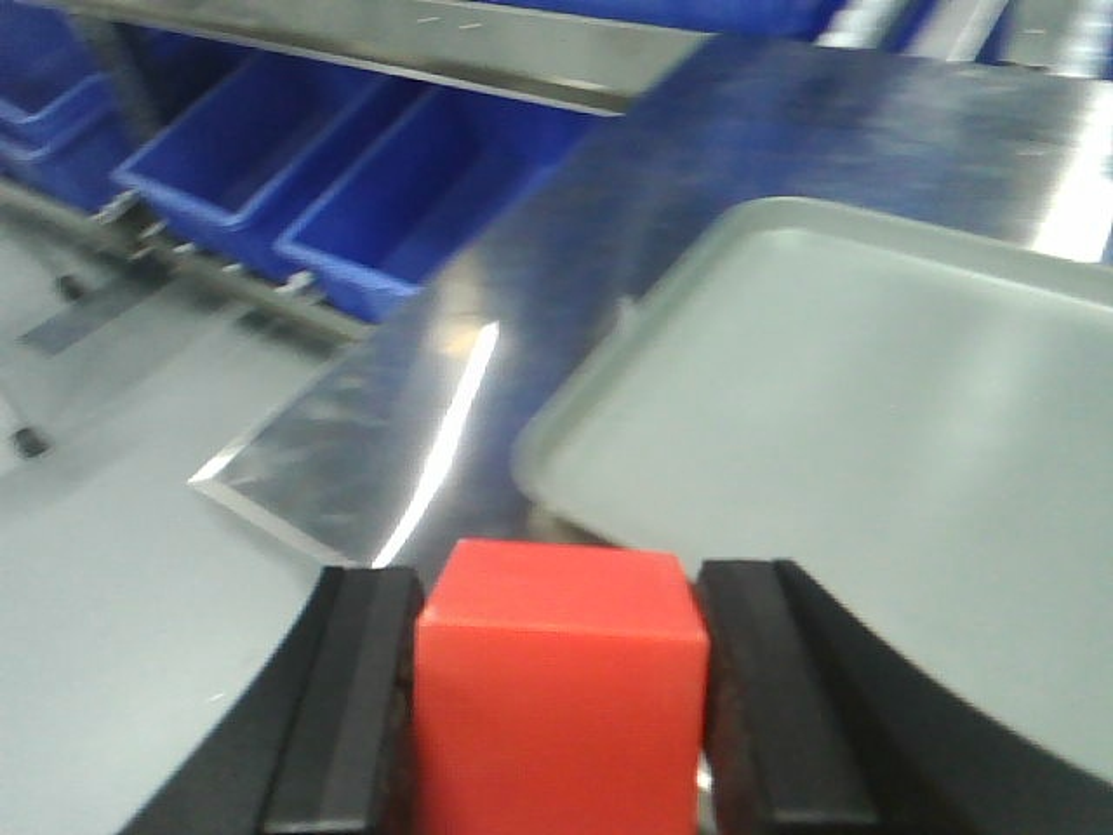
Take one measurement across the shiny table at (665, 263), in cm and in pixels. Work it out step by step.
Physical size: about 56.0 cm
Endpoints: (207, 484), (1055, 76)
Apparent size = sqrt((1055 - 207)^2 + (484 - 76)^2) = 941 px
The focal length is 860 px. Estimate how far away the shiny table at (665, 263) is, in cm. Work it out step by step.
Depth = focal length * physical size / apparent size = 860 * 56.0 / 941 = 51.2 cm
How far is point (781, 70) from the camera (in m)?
0.61
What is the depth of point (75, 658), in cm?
115.5
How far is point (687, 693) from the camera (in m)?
0.10
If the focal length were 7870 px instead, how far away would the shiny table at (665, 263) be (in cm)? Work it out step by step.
Depth = focal length * physical size / apparent size = 7870 * 56.0 / 941 = 468.4 cm
